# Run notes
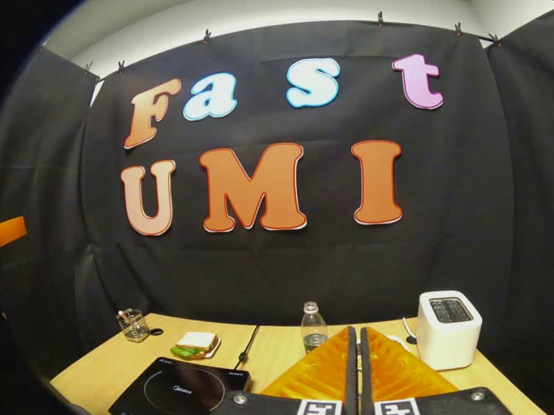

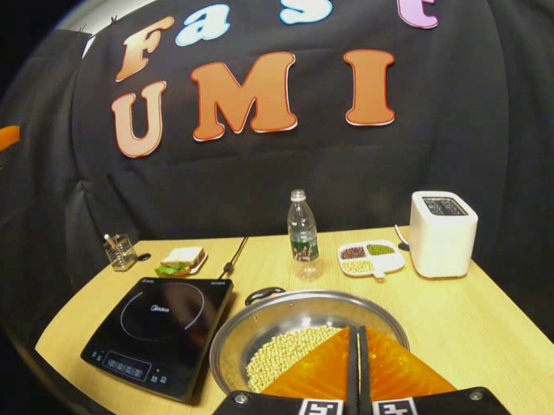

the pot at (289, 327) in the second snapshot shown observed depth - 38 cm
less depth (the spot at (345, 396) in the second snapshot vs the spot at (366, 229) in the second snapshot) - The spot at (345, 396) in the second snapshot
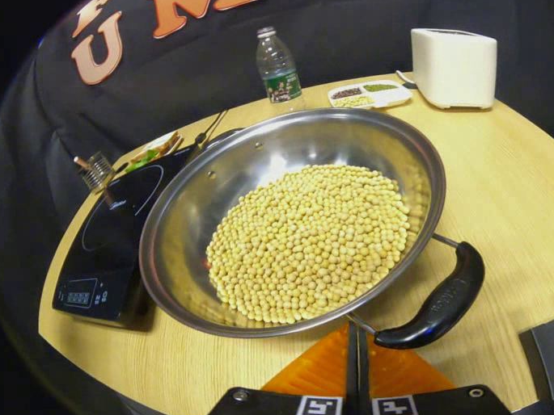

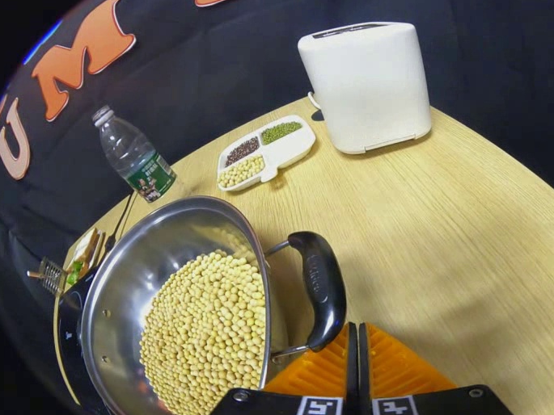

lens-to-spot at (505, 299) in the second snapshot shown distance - 31 cm
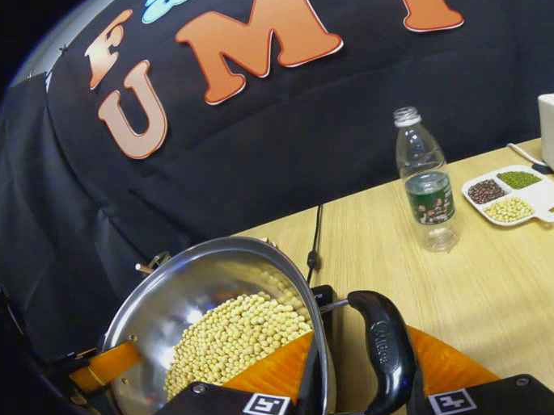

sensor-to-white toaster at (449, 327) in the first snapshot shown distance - 38 cm
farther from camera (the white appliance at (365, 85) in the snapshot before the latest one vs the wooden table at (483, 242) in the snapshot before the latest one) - The white appliance
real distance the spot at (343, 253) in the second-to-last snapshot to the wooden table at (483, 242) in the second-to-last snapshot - 11 cm
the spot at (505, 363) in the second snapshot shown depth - 19 cm
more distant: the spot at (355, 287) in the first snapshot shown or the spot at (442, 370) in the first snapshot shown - The spot at (355, 287) in the first snapshot shown
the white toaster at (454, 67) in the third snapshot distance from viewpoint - 27 cm
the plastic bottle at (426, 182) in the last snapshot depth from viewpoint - 26 cm
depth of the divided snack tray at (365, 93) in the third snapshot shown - 44 cm
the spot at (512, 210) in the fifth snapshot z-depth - 26 cm
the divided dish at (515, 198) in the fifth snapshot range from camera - 27 cm
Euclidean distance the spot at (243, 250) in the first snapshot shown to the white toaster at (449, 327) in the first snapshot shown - 65 cm
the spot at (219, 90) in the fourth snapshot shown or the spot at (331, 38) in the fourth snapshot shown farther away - The spot at (219, 90) in the fourth snapshot shown
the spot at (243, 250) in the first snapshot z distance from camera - 84 cm
